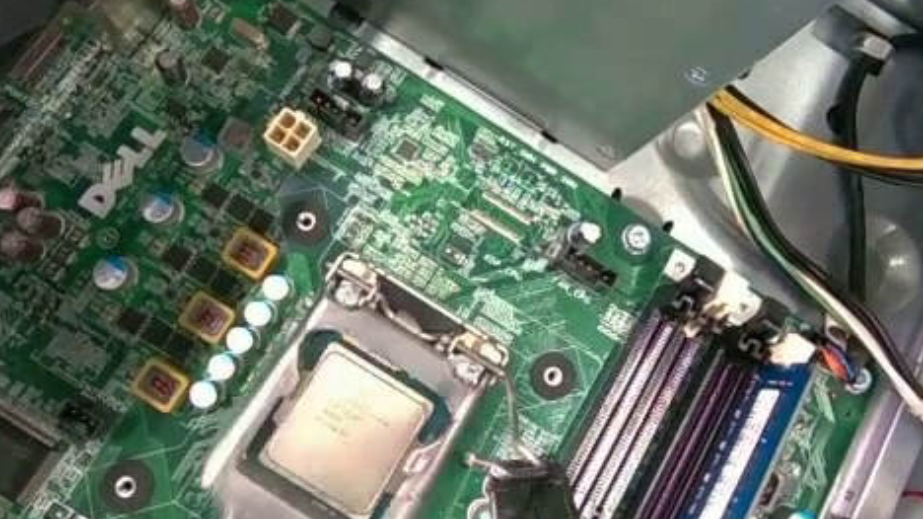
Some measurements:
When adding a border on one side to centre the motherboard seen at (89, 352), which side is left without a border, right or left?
right
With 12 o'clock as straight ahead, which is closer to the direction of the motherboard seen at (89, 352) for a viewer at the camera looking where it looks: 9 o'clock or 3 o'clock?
9 o'clock
